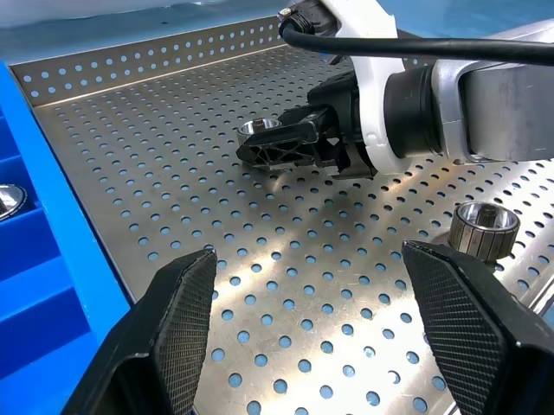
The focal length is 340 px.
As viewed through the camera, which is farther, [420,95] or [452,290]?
[420,95]

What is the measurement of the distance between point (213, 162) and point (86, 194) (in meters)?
0.097

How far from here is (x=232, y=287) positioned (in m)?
0.196

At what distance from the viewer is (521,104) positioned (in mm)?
137

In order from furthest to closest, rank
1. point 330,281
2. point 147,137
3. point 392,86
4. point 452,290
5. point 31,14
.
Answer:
point 31,14
point 147,137
point 330,281
point 392,86
point 452,290

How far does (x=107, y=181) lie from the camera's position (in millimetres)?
258

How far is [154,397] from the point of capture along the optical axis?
64mm

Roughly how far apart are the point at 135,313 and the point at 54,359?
124 millimetres

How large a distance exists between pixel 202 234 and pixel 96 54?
251 millimetres

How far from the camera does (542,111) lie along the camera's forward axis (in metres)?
0.135

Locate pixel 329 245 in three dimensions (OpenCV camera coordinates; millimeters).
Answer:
(34, 24, 223)

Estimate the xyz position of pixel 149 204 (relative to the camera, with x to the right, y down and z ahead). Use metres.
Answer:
(-0.092, -0.003, 0.244)

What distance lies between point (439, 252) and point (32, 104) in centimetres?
38.4

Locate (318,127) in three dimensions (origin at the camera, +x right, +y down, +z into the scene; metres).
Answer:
(0.023, -0.046, 0.190)

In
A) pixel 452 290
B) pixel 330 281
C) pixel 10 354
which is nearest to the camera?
pixel 452 290

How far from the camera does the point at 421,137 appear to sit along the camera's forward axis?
0.574 feet

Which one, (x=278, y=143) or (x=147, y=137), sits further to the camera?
(x=147, y=137)

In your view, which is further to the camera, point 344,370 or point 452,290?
point 344,370

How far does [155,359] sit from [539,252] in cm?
25.9

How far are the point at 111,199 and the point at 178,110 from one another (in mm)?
134

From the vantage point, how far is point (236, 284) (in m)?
0.198

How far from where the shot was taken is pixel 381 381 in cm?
16.2

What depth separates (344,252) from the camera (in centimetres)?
21.9
